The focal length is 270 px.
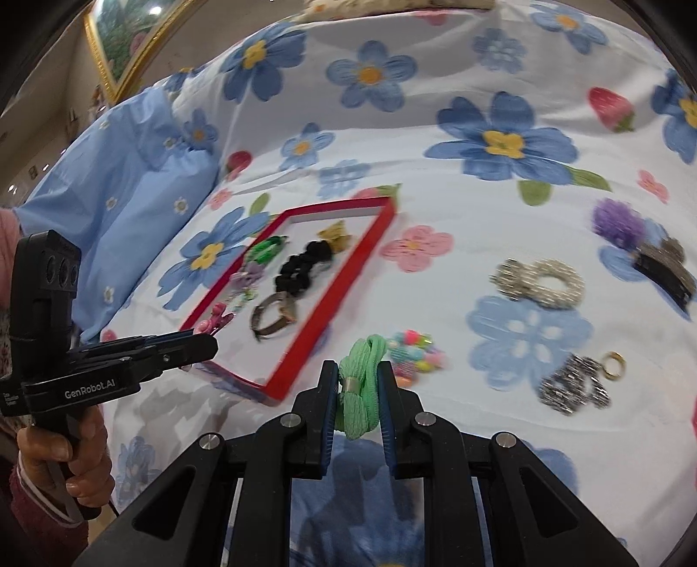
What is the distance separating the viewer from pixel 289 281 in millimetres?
312

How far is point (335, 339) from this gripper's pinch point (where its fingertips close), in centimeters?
11.8

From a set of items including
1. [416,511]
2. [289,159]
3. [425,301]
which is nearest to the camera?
[416,511]

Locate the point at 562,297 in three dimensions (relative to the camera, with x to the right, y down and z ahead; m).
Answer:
(0.181, -0.001, 0.182)

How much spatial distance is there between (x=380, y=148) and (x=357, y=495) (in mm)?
537

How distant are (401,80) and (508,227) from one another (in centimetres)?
38.3

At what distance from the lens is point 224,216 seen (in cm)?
56.6

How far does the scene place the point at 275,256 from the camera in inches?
15.77

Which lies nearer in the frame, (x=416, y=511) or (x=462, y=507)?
(x=462, y=507)

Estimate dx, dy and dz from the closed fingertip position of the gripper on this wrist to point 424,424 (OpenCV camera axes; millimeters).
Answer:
(20, 1, -57)

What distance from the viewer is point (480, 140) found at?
388 millimetres

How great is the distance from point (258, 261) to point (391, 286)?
0.699 ft

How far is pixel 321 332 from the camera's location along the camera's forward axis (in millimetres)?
250

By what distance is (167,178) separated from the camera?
0.59 meters

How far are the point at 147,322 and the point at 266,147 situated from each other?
0.51 metres

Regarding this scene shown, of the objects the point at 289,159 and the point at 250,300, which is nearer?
the point at 250,300

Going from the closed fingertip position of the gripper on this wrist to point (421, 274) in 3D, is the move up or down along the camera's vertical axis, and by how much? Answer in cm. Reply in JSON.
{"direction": "up", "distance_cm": 6.1}

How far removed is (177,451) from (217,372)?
10.6 centimetres

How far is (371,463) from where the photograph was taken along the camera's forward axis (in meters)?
0.14

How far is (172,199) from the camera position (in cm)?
58.3

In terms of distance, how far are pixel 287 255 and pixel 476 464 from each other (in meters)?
0.38

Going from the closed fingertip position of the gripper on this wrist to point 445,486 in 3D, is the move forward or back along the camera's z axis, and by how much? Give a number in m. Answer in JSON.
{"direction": "back", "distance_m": 0.080}

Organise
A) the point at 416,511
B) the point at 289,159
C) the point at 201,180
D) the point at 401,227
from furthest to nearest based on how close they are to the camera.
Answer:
the point at 201,180 > the point at 289,159 > the point at 401,227 > the point at 416,511

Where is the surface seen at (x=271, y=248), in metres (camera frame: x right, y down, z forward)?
(-0.127, -0.077, 0.391)

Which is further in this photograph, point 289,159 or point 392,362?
point 289,159

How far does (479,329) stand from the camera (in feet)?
0.66

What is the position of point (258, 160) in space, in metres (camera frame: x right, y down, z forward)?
(-0.256, -0.371, 0.615)
